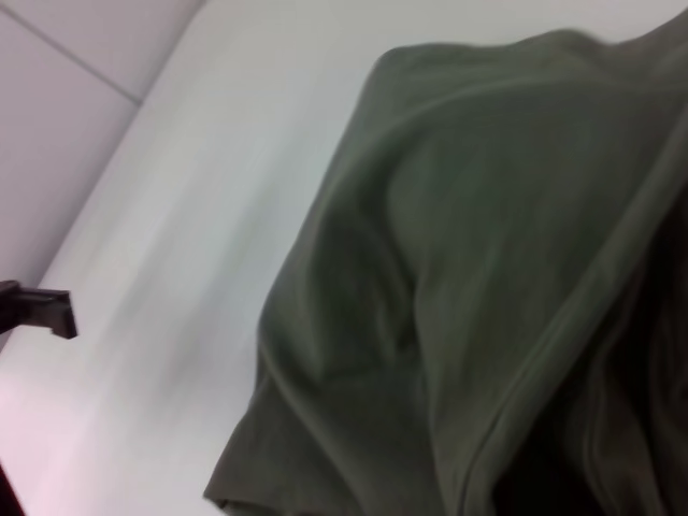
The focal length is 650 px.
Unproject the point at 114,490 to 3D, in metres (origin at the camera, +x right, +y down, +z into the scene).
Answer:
(-0.162, 0.159, 0.454)

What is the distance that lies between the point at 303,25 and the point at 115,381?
1.185ft

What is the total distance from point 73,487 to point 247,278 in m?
0.21

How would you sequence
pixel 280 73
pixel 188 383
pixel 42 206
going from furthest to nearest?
pixel 42 206, pixel 280 73, pixel 188 383

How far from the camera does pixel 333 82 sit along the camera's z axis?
51.2 centimetres

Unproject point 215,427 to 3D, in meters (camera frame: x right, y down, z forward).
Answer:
(-0.083, 0.102, 0.402)

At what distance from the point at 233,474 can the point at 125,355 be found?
244mm

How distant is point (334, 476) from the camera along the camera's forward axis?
0.30m

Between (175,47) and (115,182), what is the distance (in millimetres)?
244

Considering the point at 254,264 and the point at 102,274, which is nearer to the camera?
the point at 254,264

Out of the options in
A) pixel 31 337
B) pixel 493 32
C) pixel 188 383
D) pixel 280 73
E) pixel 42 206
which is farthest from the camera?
pixel 42 206

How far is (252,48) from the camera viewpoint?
691 mm

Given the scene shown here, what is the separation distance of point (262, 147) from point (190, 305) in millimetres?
147

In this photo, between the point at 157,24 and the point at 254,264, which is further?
the point at 157,24

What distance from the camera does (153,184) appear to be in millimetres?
712

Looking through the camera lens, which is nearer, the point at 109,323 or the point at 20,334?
the point at 109,323

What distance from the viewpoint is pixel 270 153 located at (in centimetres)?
53.4

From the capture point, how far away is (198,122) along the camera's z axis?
0.70m

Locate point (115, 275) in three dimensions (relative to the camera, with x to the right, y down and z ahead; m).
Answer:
(-0.235, 0.015, 0.658)

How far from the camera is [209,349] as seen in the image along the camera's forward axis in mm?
454

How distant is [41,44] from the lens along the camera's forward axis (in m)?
0.85

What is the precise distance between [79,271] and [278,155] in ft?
1.17

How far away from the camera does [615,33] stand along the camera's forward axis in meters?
0.32
